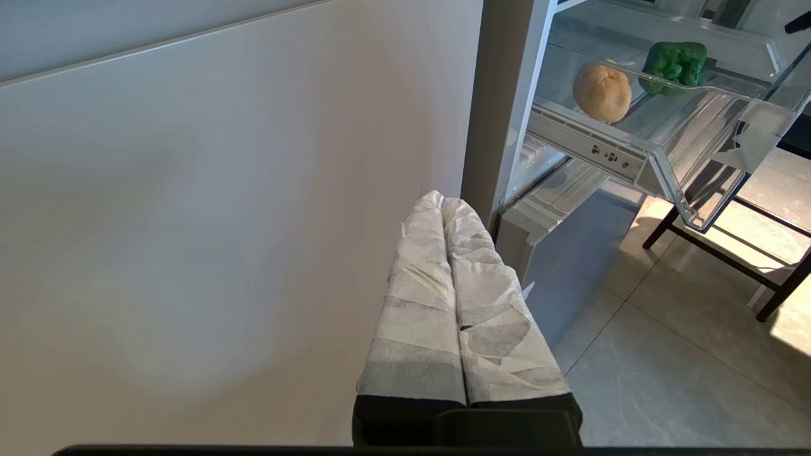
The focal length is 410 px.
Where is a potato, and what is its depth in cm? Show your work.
Location: (602, 92)
Edge pixels: (573, 83), (630, 102)
Apparent span = sqrt((630 - 573)**2 + (102 - 83)**2) = 60 px
True span ~ 8.1 cm
Depth = focal length * true span / apparent span = 410 * 8.1 / 60 = 55.4 cm
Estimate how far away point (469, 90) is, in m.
0.403
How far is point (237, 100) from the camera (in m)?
0.238
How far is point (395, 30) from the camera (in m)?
0.291
